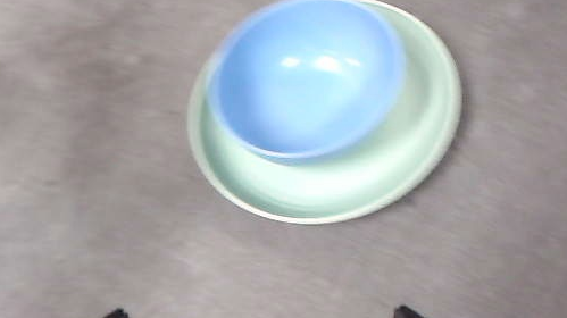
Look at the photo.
the blue bowl @ x=308, y=75 how wide
Answer:
It's about 13.3 centimetres across.
Give the depth of the green plate @ x=348, y=185 relative to the camera.
Answer:
Roughly 38.4 centimetres from the viewpoint.
please estimate depth for the blue bowl @ x=308, y=75
Answer:
Its depth is about 43.4 centimetres.
